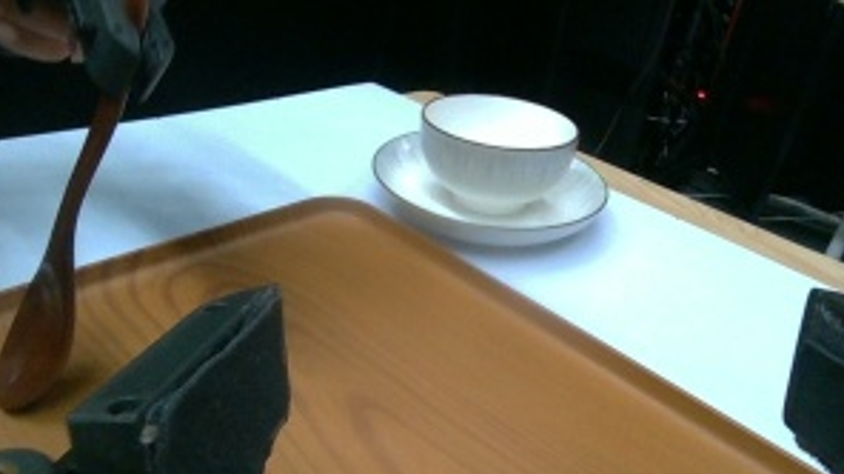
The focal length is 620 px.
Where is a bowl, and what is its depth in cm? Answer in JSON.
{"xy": [508, 169], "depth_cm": 40.9}
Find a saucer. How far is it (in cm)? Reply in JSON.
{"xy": [557, 212], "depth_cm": 45.8}
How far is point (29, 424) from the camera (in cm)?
26.0
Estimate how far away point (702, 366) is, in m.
0.35
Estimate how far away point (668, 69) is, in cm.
195.2
